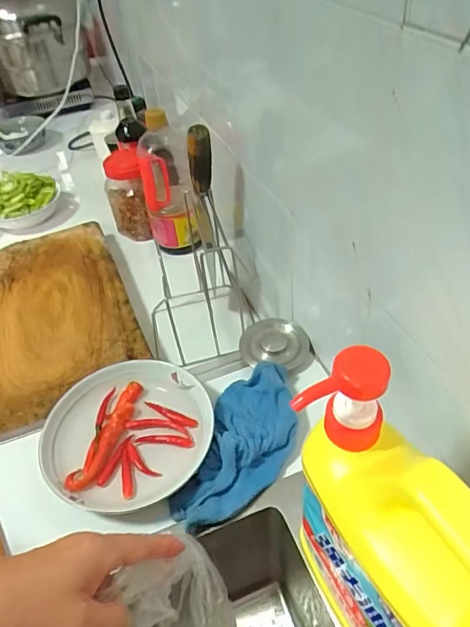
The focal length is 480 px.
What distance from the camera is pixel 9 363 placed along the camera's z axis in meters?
0.70

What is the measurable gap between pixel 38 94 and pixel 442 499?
1.42 meters

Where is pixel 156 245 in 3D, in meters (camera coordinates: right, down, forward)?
(-0.149, -0.131, 0.910)

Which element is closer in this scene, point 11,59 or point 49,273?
point 49,273

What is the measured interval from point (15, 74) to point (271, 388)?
1186mm

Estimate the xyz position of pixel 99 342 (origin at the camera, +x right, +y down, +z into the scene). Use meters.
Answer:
(-0.201, 0.043, 0.710)

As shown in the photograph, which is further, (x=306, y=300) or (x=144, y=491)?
(x=306, y=300)

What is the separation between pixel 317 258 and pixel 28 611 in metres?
0.46

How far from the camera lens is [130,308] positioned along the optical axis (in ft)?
2.52

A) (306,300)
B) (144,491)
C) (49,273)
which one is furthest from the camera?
(49,273)

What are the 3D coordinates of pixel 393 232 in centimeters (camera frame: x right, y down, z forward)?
(11.5, -5.9, 34.6)

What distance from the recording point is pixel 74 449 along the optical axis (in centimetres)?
49.2

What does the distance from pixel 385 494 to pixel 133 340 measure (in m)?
0.52

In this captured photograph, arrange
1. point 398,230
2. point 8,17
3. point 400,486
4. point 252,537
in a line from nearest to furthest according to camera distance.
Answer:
1. point 400,486
2. point 398,230
3. point 252,537
4. point 8,17

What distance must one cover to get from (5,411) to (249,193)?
0.45m

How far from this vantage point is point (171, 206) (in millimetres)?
854

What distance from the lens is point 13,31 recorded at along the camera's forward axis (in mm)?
1144

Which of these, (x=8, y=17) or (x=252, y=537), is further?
(x=8, y=17)

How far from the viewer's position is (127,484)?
1.545ft

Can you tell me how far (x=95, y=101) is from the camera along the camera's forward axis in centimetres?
139.7

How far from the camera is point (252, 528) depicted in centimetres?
51.4

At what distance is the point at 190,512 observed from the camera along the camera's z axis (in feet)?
1.47

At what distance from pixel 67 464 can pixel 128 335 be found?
0.26m
